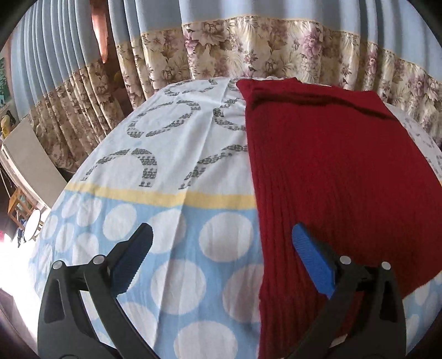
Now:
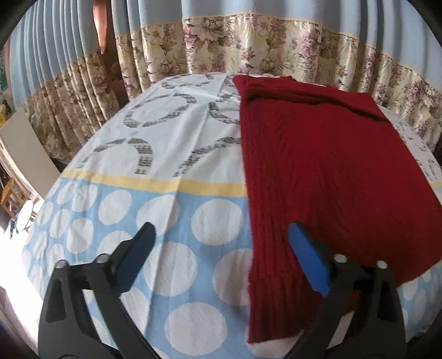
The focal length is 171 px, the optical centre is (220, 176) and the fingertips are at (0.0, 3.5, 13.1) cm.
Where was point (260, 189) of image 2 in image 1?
[270, 200]
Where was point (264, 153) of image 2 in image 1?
[273, 161]
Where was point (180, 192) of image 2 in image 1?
[187, 205]
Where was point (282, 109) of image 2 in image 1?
[288, 112]
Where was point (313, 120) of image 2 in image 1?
[321, 122]
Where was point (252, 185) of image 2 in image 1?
[262, 195]
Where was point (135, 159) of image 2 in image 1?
[139, 171]
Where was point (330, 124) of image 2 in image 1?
[338, 126]
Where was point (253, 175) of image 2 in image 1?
[262, 185]
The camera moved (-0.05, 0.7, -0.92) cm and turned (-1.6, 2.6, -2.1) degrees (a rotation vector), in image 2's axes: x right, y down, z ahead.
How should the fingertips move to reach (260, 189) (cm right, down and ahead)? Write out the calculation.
Match in image 1: (270, 200)
Lens distortion: small
Corrected for the turn = (270, 200) rotated by (1.6, -2.6, 2.1) degrees = (261, 197)
Shift in y = 197 − 189 = 8 px, too small to triangulate
Estimated depth ≈ 16.1 cm
Right of the camera = (x − centre x) × depth / focal length = (260 − 220) × 16.1 / 171 = 3.8 cm
Down from the camera = (y − centre y) × depth / focal length = (189 − 176) × 16.1 / 171 = 1.2 cm
Offset = (right, down, depth) − fingertips = (3.8, 1.2, 16.1) − (0.0, 3.5, 13.1) = (3.8, -2.3, 3.0) cm
Between the fingers? no
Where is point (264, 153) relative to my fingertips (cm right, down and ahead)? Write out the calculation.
Match in image 1: (273, 161)
Lens distortion: small
Corrected for the turn = (273, 161) rotated by (1.6, -2.6, 2.1) degrees = (265, 158)
Shift in y = 158 − 153 = 5 px, too small to triangulate
Estimated depth ≈ 19.5 cm
Right of the camera ≈ 5.1 cm
Down from the camera ≈ -2.8 cm
Offset = (right, down, depth) − fingertips = (5.1, -2.8, 19.5) − (0.0, 3.5, 13.1) = (5.1, -6.3, 6.4) cm
Between the fingers? no
